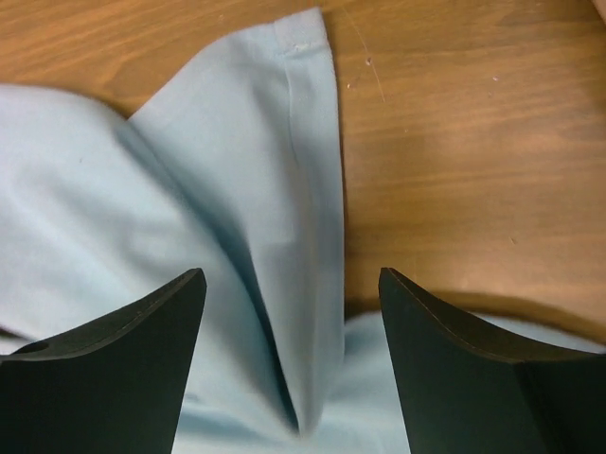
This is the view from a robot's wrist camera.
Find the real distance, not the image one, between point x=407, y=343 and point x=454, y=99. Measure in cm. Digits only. 14.1
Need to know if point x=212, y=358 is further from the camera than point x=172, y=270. no
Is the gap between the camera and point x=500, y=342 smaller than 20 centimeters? yes
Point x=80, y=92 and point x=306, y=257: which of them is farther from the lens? point x=80, y=92
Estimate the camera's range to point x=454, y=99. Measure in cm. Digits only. 19.4
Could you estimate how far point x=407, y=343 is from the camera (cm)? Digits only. 10.8
